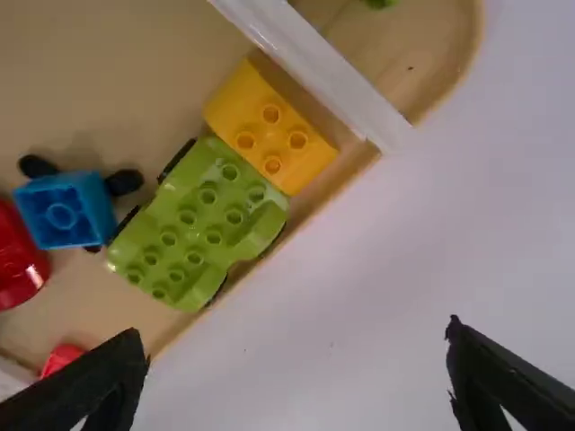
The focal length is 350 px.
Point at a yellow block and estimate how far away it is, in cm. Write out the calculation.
Position in the image: (246, 112)
Endpoints: (221, 86), (313, 178)
Apparent span = √((313 - 221)² + (178 - 86)²) = 130 px
Real span ≈ 6.1 cm
Distance = focal length · real span / apparent span = 350 · 6.1 / 130 = 16.4 cm
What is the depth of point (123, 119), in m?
0.17
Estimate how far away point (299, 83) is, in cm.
16.6
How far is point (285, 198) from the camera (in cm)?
17.6
